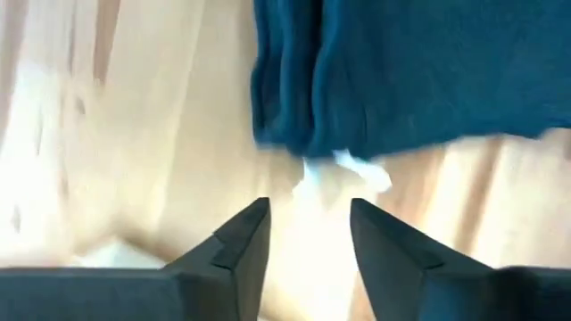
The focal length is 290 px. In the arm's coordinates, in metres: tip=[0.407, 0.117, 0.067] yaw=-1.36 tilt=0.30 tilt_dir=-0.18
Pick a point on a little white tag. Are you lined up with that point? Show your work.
Little white tag: at (368, 174)
Going straight down, the gripper lands at: (289, 183)
Gap right in the picture ≈ 0.054 m
Gap up in the picture ≈ 0.005 m
Picture right, in the arm's axes = (cos(yaw), sin(yaw)) = (cos(-1.36), sin(-1.36)) = (0.209, -0.978)
Picture up, in the arm's axes = (-sin(yaw), cos(yaw)) = (0.978, 0.209)
Move = gap right × picture right + gap up × picture up = 0.054 × (0.209, -0.978) + 0.005 × (0.978, 0.209) = (0.016, -0.052) m
Target = tip + move = (0.407, 0.117) + (0.016, -0.052) = (0.423, 0.065) m
Length of the move = √(0.016² + (-0.052)²) = 0.054 m
Lined up (within 0.02 m)? 0.054 ≥ 0.02, so no
